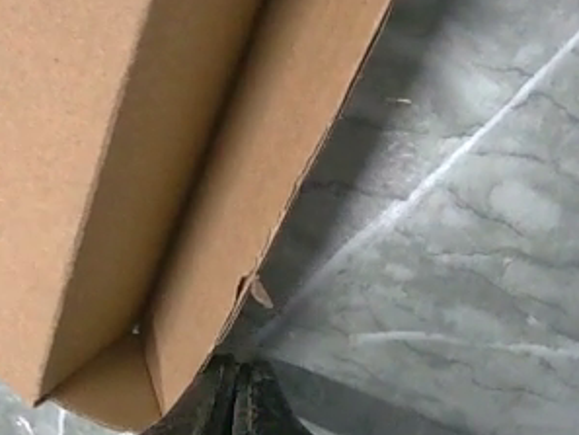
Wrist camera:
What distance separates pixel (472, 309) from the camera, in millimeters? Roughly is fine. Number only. 124
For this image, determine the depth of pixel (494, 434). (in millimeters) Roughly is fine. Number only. 130
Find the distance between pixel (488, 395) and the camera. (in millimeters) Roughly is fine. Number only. 128
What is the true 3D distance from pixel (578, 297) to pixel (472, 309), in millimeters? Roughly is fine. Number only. 17
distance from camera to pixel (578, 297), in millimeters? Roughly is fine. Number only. 115
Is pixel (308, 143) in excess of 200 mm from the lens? No.
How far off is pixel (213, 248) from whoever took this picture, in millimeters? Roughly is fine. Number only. 129
